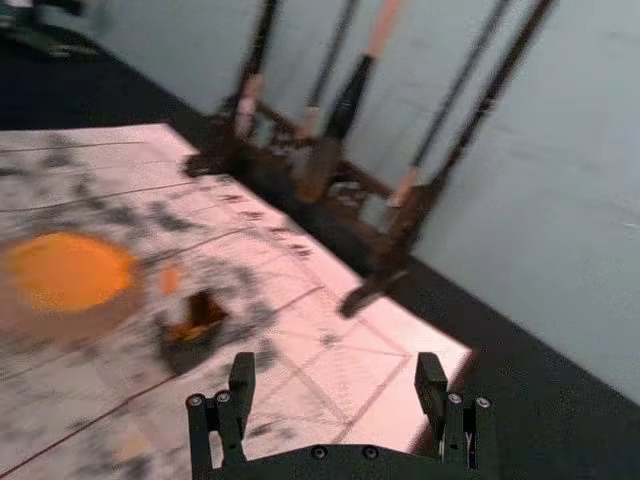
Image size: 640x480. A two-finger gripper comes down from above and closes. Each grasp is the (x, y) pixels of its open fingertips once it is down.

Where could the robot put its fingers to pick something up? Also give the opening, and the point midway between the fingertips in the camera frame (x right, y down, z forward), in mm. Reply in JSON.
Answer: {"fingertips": [[162, 273], [176, 307]], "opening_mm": 38, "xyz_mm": [-113, 38, 301]}

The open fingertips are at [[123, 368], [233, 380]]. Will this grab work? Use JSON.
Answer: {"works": false, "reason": "slips"}

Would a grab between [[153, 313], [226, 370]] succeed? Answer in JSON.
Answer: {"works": true}

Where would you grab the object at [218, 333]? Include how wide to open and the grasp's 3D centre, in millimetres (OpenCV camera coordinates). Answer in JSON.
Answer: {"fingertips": [[137, 331], [236, 348]], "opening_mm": 65, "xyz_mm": [-85, 66, 261]}

